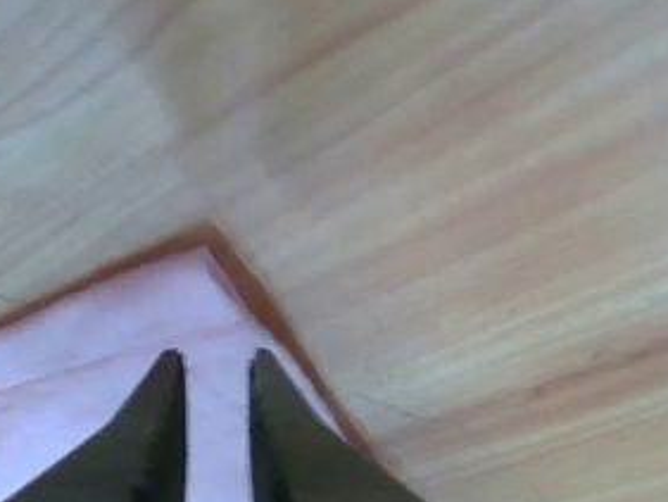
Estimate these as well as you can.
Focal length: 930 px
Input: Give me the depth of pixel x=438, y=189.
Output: 164 mm
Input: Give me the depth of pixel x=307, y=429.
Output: 110 mm
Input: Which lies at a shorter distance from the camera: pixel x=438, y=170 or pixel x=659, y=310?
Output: pixel x=438, y=170
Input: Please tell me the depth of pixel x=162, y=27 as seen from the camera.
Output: 138 mm
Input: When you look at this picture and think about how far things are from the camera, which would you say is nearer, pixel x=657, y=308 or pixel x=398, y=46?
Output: pixel x=398, y=46
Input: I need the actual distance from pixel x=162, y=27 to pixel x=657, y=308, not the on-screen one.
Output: 112 mm
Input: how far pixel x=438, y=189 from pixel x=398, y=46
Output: 30 mm
